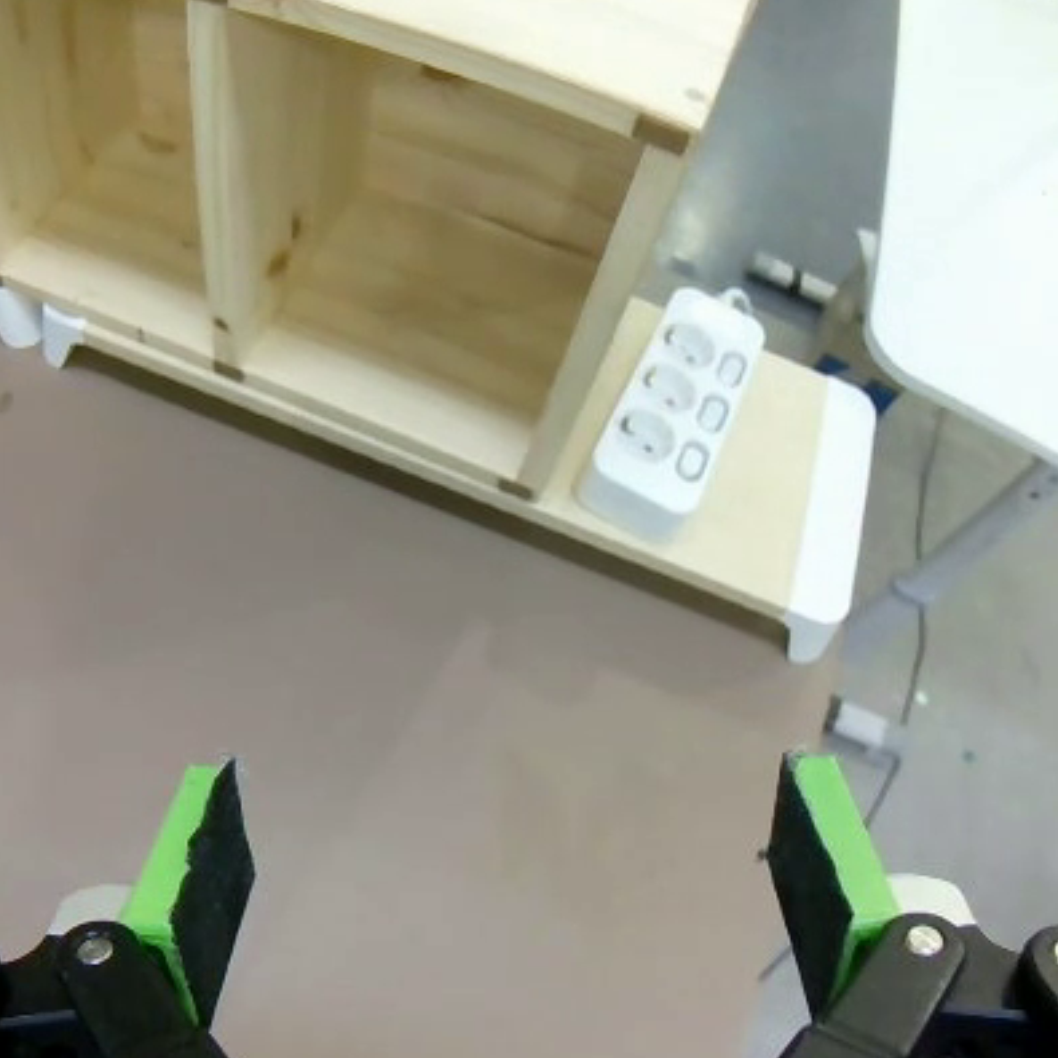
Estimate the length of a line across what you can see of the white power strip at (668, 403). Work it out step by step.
Actual span ≈ 7.0 cm
Edges: (627, 384), (729, 432)
Span in pixels = √((729 - 627)² + (432 - 384)²) = 113 px
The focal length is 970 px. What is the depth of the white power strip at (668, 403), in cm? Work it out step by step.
Depth = focal length · actual span / span in pixels = 970 · 7.0 / 113 = 60.1 cm
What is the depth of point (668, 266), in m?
2.155
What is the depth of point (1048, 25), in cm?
126.8
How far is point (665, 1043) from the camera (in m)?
0.488
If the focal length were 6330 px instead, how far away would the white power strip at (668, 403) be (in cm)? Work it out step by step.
Depth = focal length · actual span / span in pixels = 6330 · 7.0 / 113 = 392.1 cm
